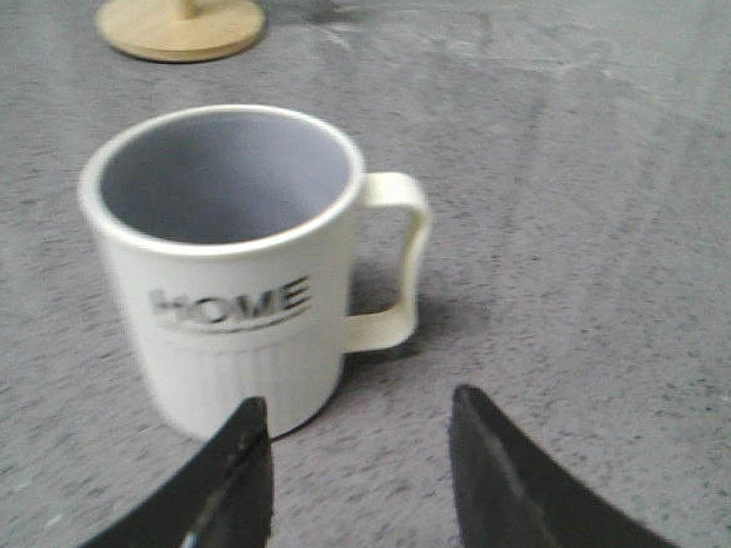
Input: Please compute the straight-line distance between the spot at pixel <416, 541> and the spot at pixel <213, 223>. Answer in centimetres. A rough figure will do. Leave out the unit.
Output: 14
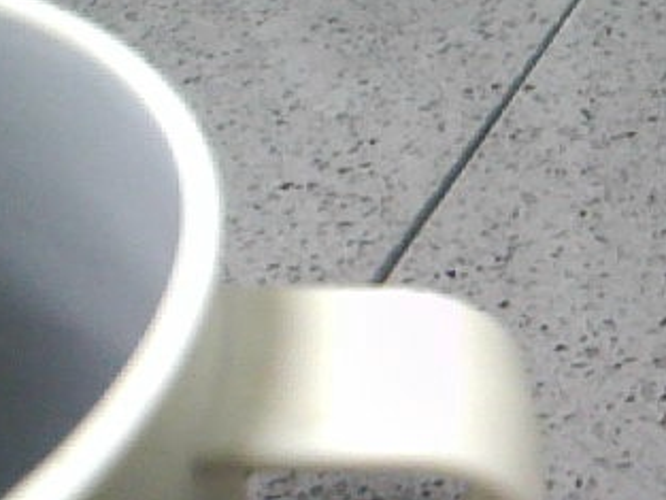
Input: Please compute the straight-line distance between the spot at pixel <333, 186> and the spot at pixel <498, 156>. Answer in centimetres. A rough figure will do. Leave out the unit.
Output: 4
